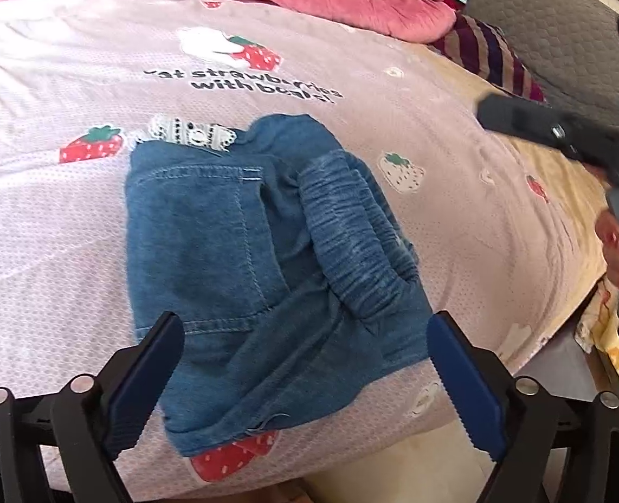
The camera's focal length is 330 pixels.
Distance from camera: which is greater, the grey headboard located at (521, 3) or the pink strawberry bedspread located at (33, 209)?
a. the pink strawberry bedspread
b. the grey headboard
b. the grey headboard
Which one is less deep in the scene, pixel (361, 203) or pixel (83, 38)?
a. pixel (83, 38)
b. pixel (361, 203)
b. pixel (361, 203)
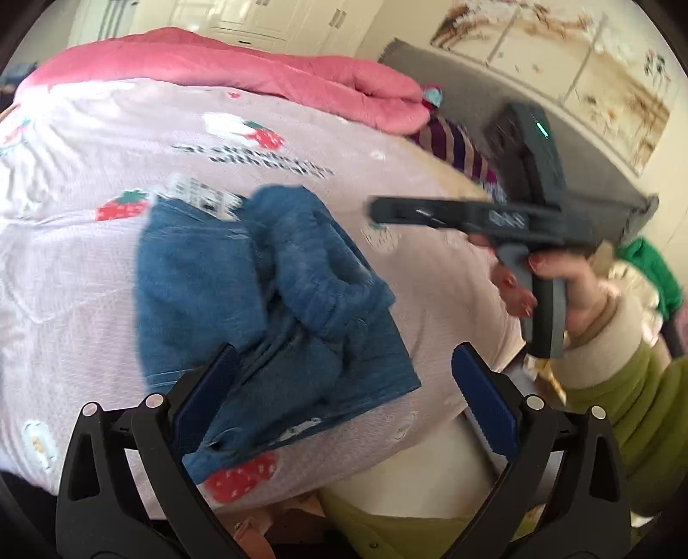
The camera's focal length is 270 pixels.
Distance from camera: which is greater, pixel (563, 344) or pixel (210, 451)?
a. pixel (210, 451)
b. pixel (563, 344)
b. pixel (563, 344)
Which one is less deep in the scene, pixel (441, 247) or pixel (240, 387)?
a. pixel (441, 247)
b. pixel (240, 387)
b. pixel (240, 387)
